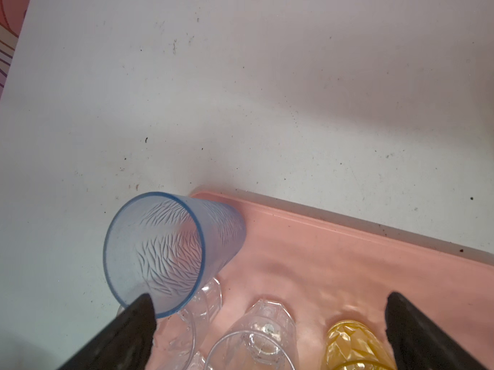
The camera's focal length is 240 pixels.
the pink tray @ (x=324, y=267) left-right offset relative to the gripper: right 2.5 inches
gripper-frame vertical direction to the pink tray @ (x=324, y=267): down
